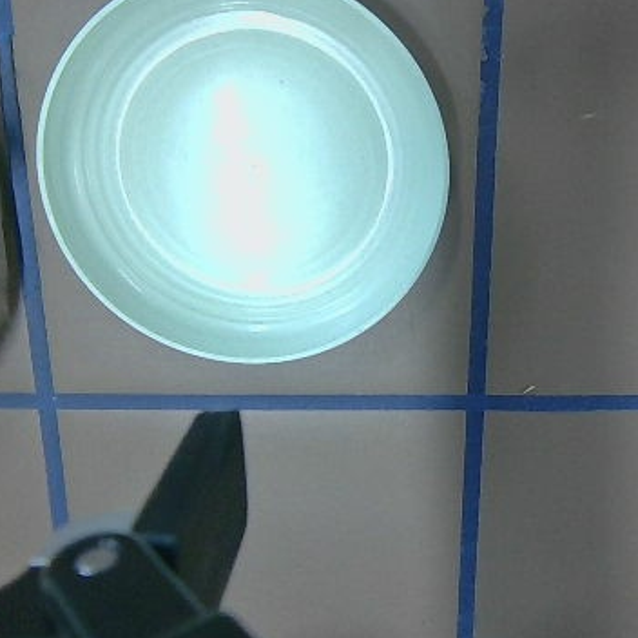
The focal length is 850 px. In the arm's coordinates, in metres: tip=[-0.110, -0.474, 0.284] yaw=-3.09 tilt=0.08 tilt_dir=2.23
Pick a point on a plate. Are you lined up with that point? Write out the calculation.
Plate: at (243, 164)
Going straight down, the gripper lands at: (447, 154)
Offset right in the image ≈ -0.101 m
Offset up in the image ≈ -0.005 m
Image right, in the arm's axes = (cos(yaw), sin(yaw)) = (cos(-3.09), sin(-3.09)) = (-0.999, -0.052)
Image up, in the arm's axes = (-sin(yaw), cos(yaw)) = (0.052, -0.999)
Move = offset right · image right + offset up · image up = -0.101 · (-0.999, -0.052) + (-0.005) · (0.052, -0.999) = (0.101, 0.010) m
Target = tip + move = (-0.110, -0.474) + (0.101, 0.010) = (-0.009, -0.464) m
Distance to move = √(0.101² + 0.010²) = 0.101 m
Lined up (within 0.02 m)? 0.101 ≥ 0.02, so no
